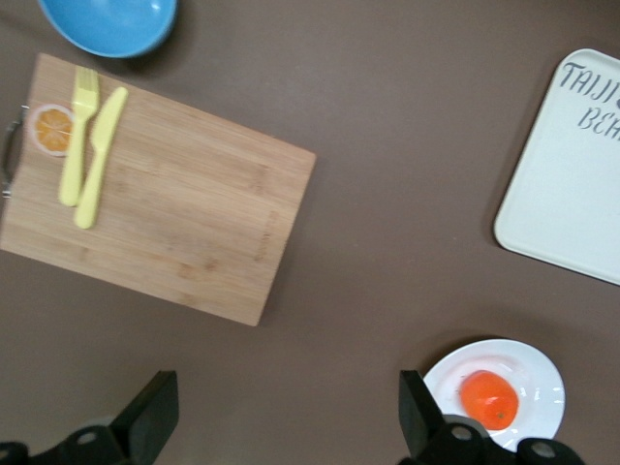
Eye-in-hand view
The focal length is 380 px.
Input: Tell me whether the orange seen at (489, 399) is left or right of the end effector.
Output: right
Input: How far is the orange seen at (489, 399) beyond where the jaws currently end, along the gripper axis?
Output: 32 centimeters
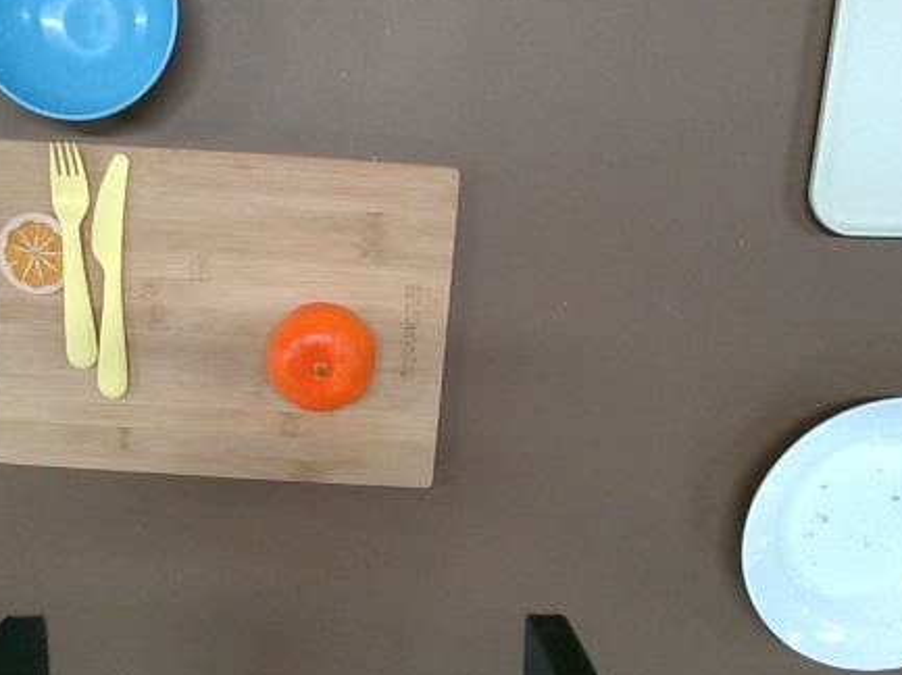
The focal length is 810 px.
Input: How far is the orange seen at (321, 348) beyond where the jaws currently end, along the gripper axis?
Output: 37 centimeters
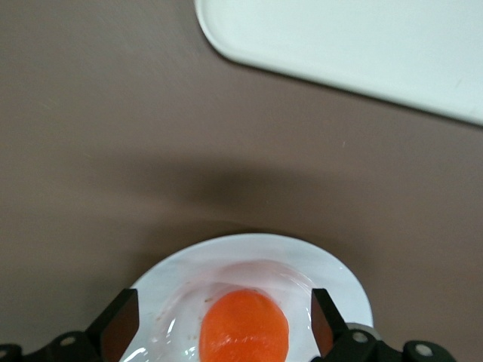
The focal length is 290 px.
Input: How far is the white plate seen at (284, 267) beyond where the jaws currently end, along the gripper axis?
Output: 8 centimeters
